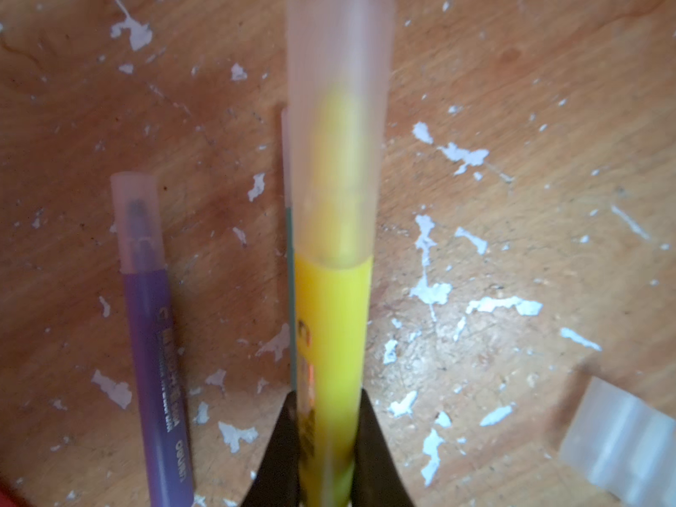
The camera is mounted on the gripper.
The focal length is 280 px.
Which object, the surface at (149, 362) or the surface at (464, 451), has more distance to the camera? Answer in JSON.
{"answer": "surface at (464, 451)"}
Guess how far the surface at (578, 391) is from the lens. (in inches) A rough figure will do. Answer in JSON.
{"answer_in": 5}
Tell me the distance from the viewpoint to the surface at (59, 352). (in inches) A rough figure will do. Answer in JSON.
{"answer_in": 5}
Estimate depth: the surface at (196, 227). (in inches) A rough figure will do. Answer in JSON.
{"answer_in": 5}
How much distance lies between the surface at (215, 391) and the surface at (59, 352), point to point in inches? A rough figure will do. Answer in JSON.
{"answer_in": 3}
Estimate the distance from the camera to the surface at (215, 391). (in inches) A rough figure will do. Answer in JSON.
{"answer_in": 5}
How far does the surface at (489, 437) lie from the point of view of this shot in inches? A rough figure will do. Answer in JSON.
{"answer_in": 5}
